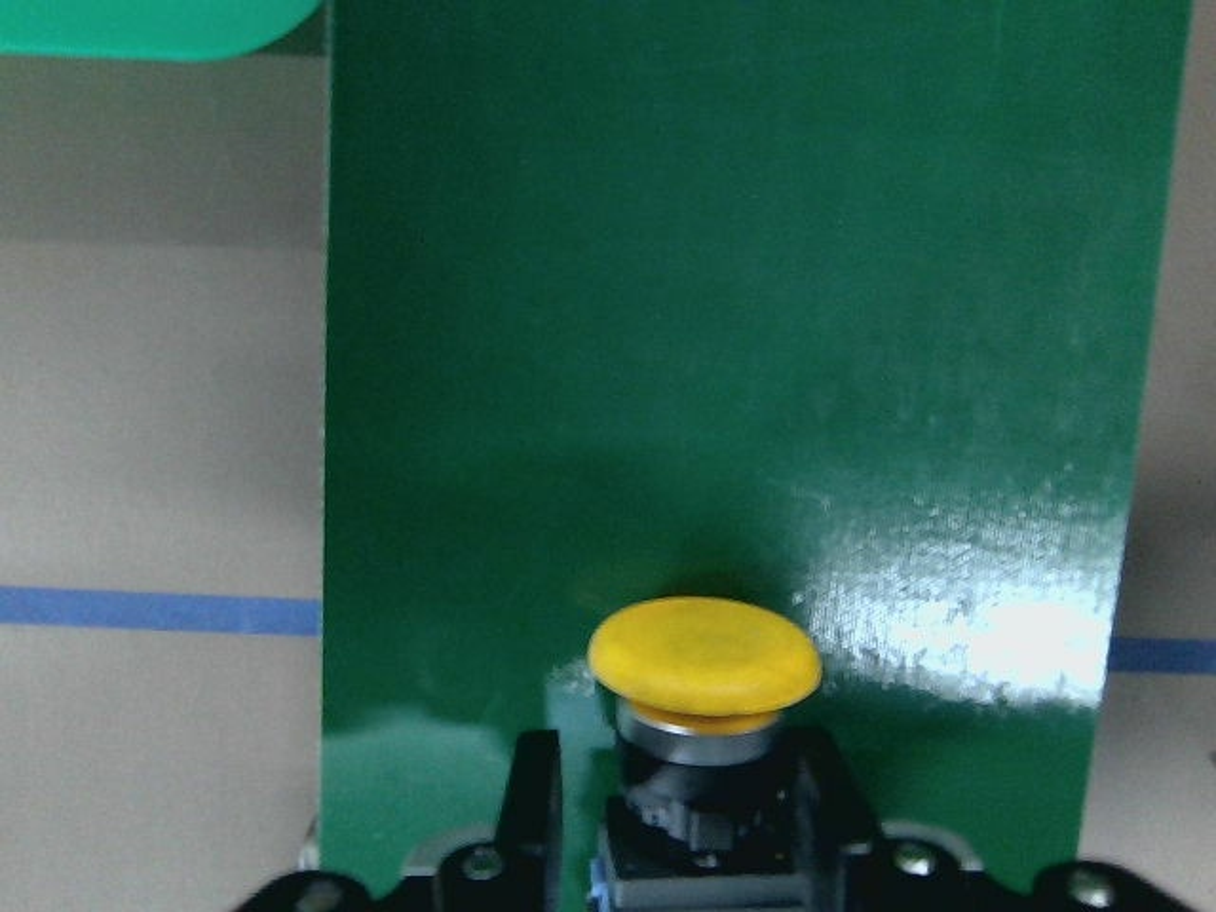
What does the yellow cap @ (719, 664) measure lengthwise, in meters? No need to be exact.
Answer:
about 0.04 meters
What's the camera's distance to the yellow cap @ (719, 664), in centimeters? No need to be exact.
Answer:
about 15 centimeters
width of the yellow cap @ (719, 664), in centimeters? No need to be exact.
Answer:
about 2 centimeters
